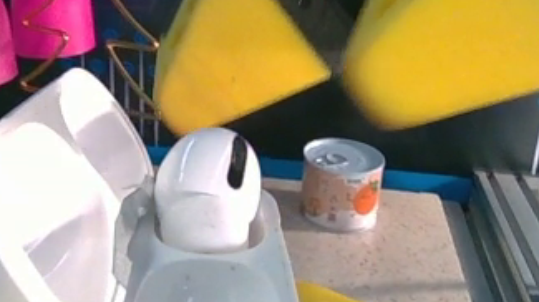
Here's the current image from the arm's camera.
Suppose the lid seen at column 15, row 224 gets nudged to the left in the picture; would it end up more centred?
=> No
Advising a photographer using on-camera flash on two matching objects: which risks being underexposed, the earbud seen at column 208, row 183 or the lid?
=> The earbud
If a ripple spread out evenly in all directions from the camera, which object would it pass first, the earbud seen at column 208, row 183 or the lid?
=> The lid
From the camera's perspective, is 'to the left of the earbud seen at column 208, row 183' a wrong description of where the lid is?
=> No
